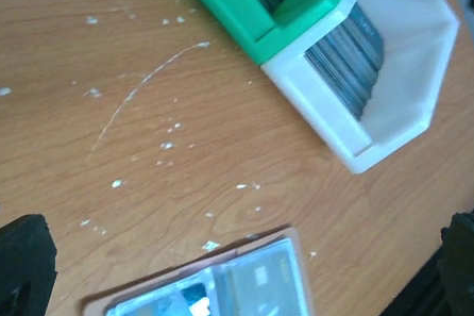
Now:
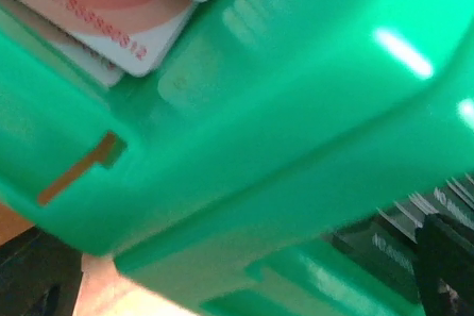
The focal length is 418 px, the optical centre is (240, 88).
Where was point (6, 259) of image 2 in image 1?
on the gripper
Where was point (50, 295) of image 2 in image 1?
on the gripper
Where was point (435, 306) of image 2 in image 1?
on the gripper
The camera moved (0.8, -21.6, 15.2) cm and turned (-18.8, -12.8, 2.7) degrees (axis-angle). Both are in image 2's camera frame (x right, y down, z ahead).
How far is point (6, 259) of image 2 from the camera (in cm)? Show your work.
Same point in image 1: it moves with the camera, so can't triangulate
Depth by eye ~ 7.0 cm
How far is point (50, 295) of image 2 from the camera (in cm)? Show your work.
Same point in image 1: it moves with the camera, so can't triangulate
Depth by eye ~ 8.6 cm
